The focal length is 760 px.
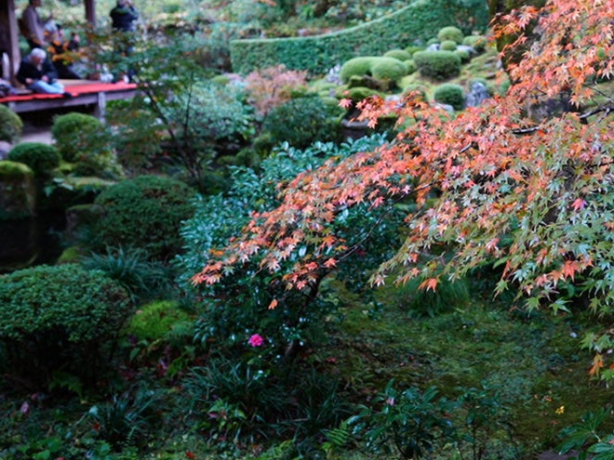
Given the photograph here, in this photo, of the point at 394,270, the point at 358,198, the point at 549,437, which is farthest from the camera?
the point at 394,270

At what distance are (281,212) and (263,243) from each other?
0.24 metres

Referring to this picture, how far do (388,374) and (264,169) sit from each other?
1768 mm

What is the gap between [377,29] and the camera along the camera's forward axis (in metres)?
19.7

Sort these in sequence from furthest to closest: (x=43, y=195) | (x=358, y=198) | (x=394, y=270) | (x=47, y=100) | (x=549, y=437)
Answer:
1. (x=47, y=100)
2. (x=43, y=195)
3. (x=394, y=270)
4. (x=549, y=437)
5. (x=358, y=198)

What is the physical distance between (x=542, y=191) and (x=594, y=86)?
5.22 feet

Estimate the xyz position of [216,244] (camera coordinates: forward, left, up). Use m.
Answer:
(5.11, 0.60, -0.10)

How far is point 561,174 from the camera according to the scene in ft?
9.40

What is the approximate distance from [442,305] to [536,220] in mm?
4124

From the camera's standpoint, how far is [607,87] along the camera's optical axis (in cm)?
864

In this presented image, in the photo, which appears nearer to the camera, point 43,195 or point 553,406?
point 553,406

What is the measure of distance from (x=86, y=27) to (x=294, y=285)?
620 cm

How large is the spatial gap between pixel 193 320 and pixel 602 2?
4.03 m

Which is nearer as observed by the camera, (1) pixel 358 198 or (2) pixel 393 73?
(1) pixel 358 198

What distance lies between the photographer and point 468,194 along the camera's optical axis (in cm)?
319

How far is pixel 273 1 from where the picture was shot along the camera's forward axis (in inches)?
889

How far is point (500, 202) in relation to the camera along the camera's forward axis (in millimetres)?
2989

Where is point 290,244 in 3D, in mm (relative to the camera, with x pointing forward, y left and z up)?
(3980, 84, -76)

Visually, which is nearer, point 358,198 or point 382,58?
point 358,198

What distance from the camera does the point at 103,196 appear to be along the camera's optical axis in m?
8.14

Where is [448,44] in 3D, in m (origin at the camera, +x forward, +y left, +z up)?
(16.61, -3.17, 4.16)

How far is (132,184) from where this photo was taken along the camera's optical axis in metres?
8.03

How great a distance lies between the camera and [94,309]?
536 centimetres
